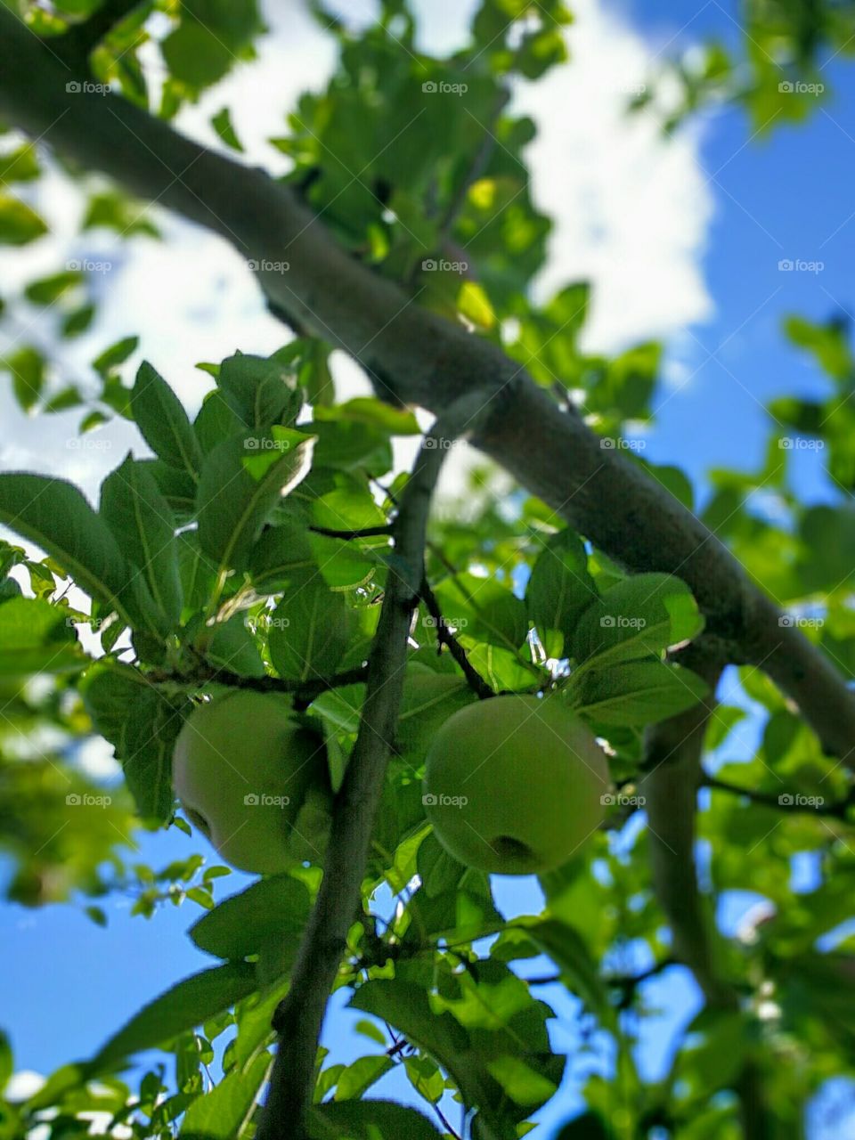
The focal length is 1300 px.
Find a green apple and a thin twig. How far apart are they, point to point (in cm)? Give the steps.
Green apple: pixel (514, 785), depth ≈ 46.6 cm
Thin twig: pixel (257, 682), depth ≈ 49.2 cm
Gap in the image plane ≈ 10.1 cm
Depth gap = 49.2 − 46.6 = 2.6 cm
Straight-line distance = √(gap in the image plane² + depth gap²) = √(10.1² + 2.6²) = 10.4 cm
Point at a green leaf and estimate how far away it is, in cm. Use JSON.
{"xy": [143, 533], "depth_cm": 49.3}
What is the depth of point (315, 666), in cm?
50.4
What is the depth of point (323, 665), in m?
0.505
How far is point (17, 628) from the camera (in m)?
0.461
